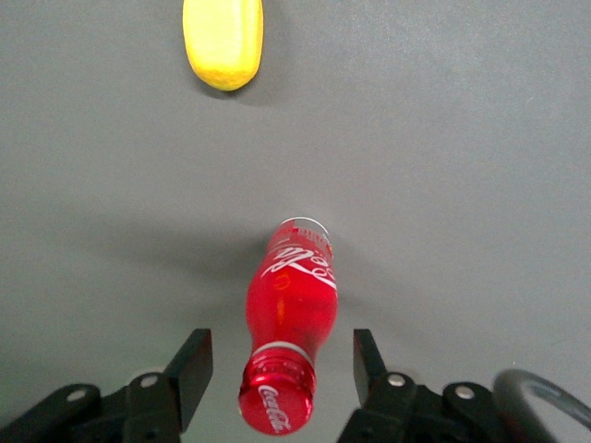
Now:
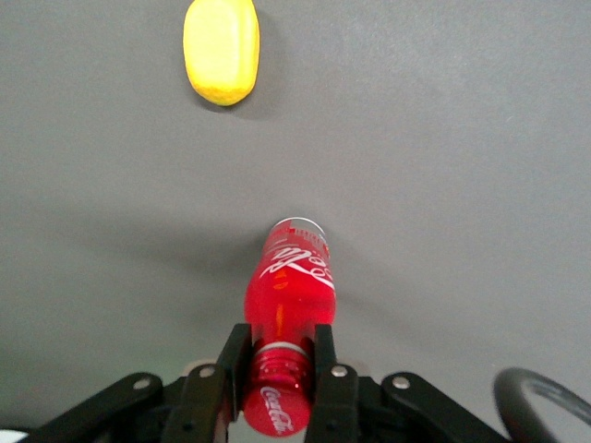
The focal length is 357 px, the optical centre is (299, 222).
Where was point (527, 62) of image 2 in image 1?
[549, 38]
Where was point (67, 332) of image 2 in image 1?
[68, 333]
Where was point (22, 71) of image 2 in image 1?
[17, 60]
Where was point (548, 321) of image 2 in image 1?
[574, 316]
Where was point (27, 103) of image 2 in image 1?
[22, 94]
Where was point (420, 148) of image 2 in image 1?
[434, 132]
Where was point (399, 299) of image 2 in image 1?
[414, 294]
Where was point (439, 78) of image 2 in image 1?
[453, 58]
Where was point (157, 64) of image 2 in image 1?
[156, 49]
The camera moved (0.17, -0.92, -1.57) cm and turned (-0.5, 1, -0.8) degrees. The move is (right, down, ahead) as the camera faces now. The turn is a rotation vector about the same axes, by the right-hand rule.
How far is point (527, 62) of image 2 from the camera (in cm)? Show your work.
Match in image 1: (549, 38)
Lens distortion: small
Without the rotation = (549, 38) rotated by (0.5, -1, 0.8) degrees = (543, 40)
Shift in y = 40 - 62 = -22 px
Pixels from centre = 40 - 222 = -182 px
Depth = (focal length * move down - pixels from centre * move ahead) / shift = (357 * (-0.92) - (-182) * (-1.57)) / (-22) = (-328.44 - 285.74) / (-22) = -614.18 / (-22) = 27.9 cm
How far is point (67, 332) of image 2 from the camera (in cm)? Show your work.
Match in image 1: (68, 333)
Lens distortion: small
Without the rotation = (68, 333) rotated by (0.5, -1, 0.8) degrees = (58, 328)
Shift in x = 58 - 67 = -9 px, too small to triangulate
Depth by eye ~ 34.1 cm
